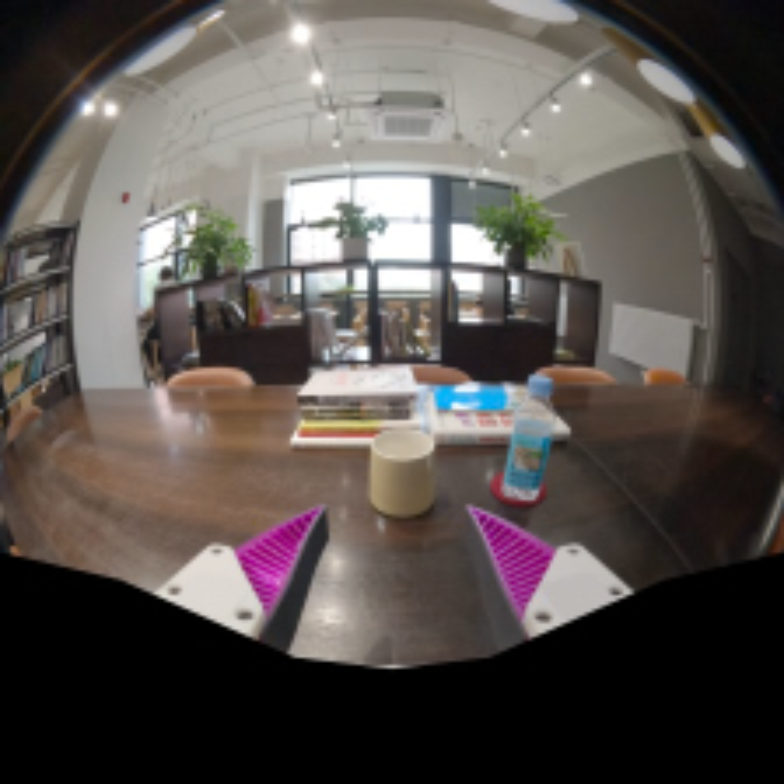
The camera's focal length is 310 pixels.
Figure out the length of the pale yellow cup. No need to be exact. Write numbers in words.
One hundred twelve millimetres.
Is the pale yellow cup's width bigger than 32 millimetres? Return a boolean.
True
How far is the blue cap at <537, 386> located from the red coaster at <495, 484>? No need to be exact. Write numbers in words.
One hundred sixty-seven millimetres.
I'd like the distance from the camera to the blue cap. No need to be exact. Write numbers in words.
Three hundred forty-three millimetres.
Between the pale yellow cup and the red coaster, which is at greater depth?
The red coaster.
